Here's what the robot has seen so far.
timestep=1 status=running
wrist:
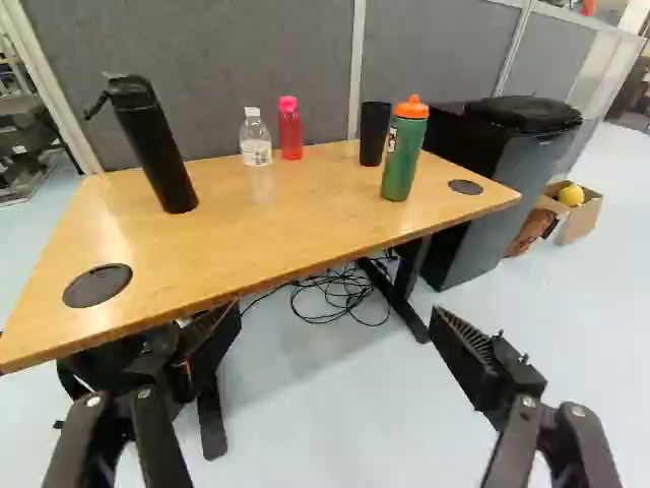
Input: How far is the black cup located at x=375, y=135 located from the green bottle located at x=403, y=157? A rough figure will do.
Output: 0.22 metres
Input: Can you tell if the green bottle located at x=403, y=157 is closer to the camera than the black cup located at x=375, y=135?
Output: yes
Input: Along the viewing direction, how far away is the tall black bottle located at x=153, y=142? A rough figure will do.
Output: 0.43 metres
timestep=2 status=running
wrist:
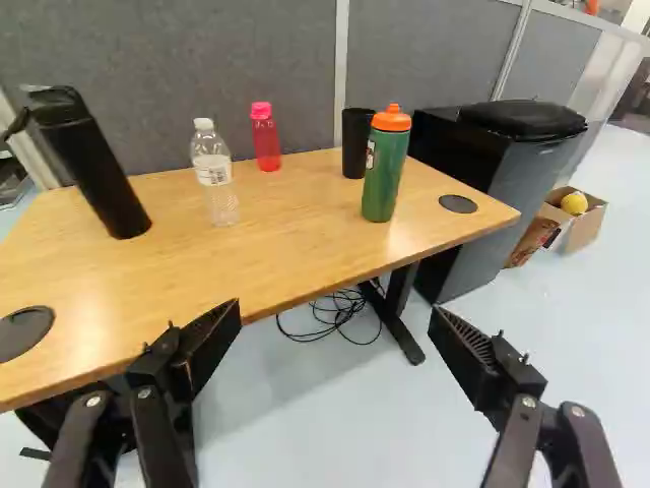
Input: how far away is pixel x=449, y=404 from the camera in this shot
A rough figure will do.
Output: 0.86 metres
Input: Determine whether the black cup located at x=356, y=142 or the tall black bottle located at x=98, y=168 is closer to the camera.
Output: the tall black bottle
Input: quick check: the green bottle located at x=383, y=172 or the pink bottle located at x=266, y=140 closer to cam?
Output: the green bottle
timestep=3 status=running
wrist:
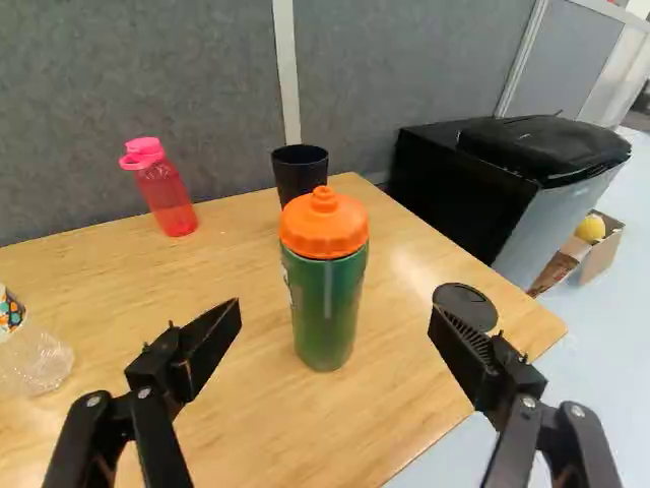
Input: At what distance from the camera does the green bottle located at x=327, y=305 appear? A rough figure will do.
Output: 0.20 metres
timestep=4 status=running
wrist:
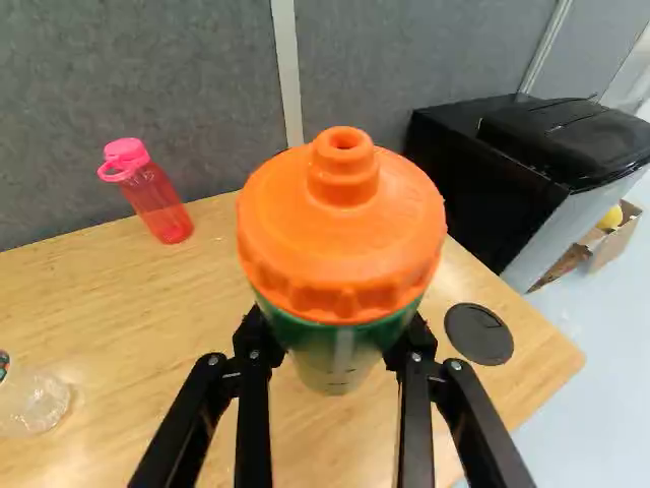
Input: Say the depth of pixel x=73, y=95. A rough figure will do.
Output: 0.36 metres
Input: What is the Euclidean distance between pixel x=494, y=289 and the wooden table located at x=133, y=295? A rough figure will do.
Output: 0.58 metres
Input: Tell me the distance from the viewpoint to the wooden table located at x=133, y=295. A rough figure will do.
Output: 0.37 metres
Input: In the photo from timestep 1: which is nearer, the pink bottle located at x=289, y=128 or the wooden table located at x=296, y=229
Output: the wooden table
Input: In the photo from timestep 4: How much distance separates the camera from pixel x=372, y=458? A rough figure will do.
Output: 0.25 metres
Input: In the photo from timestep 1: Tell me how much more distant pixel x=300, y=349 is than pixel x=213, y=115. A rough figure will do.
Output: 0.25 metres
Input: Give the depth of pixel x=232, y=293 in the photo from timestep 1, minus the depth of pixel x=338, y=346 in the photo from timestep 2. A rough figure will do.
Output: -0.65 metres
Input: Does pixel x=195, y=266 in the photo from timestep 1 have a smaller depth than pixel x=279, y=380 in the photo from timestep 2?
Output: yes
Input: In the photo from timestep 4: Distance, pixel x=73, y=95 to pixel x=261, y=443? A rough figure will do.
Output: 0.56 metres
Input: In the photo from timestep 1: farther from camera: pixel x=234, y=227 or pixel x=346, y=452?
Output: pixel x=346, y=452
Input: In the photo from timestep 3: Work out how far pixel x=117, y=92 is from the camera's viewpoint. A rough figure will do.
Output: 0.42 metres
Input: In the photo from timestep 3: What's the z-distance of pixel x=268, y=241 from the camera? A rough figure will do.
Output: 0.48 metres
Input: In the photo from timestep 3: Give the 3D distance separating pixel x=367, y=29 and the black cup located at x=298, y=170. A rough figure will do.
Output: 0.46 metres
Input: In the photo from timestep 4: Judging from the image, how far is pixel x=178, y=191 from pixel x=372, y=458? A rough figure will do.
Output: 0.59 metres
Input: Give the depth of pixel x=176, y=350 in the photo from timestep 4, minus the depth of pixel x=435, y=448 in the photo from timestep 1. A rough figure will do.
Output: -0.44 metres
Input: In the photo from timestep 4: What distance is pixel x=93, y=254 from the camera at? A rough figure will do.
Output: 0.43 metres
